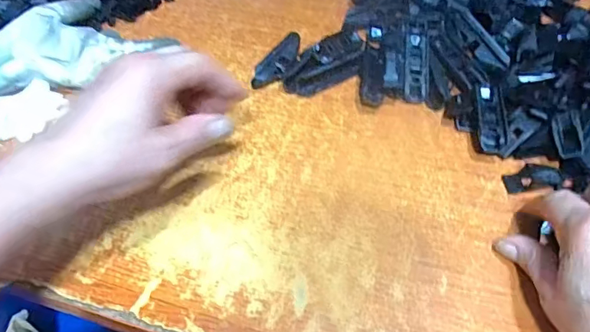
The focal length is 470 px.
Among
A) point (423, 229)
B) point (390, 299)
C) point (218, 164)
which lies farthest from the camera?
point (218, 164)

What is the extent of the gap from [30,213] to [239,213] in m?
0.15

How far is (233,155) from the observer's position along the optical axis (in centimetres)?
39.1

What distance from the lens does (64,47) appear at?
0.46m

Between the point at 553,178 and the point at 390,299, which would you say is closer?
the point at 390,299

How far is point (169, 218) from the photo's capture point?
13.88 inches

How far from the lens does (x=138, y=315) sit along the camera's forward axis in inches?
12.07

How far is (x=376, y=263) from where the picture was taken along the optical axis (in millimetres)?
325

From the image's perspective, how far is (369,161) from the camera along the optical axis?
38.2cm

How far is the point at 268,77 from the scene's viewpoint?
1.437 ft

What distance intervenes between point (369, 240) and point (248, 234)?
0.283ft

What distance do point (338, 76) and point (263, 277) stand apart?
0.681 feet

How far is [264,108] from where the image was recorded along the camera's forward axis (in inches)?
16.76

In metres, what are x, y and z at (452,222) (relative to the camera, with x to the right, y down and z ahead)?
(0.115, 0.041, 0.345)

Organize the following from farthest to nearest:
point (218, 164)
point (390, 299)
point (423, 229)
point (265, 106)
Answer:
point (265, 106) > point (218, 164) > point (423, 229) > point (390, 299)

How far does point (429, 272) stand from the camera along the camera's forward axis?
1.048 ft

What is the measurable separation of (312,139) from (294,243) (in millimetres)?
101

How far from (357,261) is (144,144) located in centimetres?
16.1

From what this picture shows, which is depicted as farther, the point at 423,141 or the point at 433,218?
the point at 423,141

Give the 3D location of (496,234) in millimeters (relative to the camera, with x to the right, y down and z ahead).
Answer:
(142, 49, 336)

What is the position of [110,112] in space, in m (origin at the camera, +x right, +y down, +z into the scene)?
(-0.101, -0.029, 0.258)

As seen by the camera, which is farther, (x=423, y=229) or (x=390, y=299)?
(x=423, y=229)

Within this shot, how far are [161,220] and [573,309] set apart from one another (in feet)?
0.88
